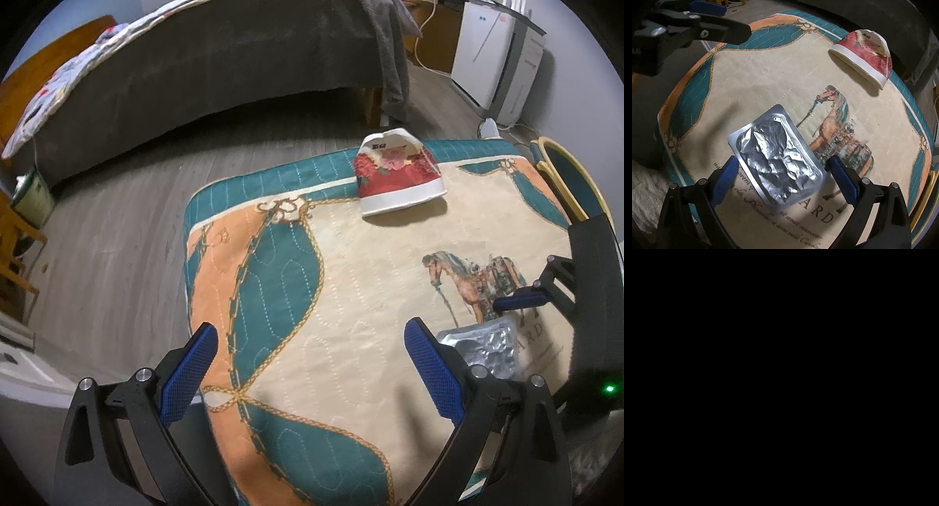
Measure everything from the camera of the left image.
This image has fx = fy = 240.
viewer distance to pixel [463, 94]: 0.813 m
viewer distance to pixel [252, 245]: 0.207 m
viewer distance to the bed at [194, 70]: 0.443 m
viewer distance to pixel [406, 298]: 0.185 m
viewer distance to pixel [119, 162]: 0.692 m
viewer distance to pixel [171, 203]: 0.554 m
